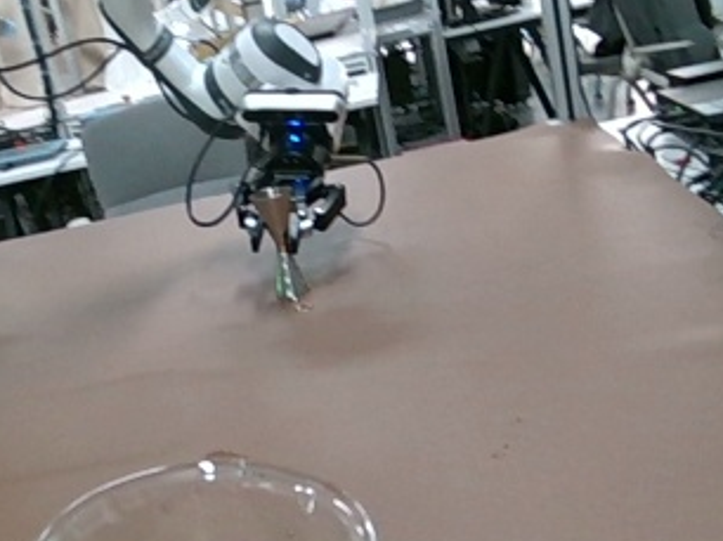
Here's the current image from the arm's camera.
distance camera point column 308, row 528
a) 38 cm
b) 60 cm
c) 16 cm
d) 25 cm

c

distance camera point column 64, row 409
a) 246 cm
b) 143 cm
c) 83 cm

c

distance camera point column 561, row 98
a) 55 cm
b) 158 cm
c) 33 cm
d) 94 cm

b

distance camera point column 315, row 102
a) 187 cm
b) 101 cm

b

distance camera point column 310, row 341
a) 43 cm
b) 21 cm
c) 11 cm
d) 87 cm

d

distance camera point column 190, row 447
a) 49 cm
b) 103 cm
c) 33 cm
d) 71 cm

d

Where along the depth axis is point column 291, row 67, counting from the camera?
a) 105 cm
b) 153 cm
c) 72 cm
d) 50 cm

a

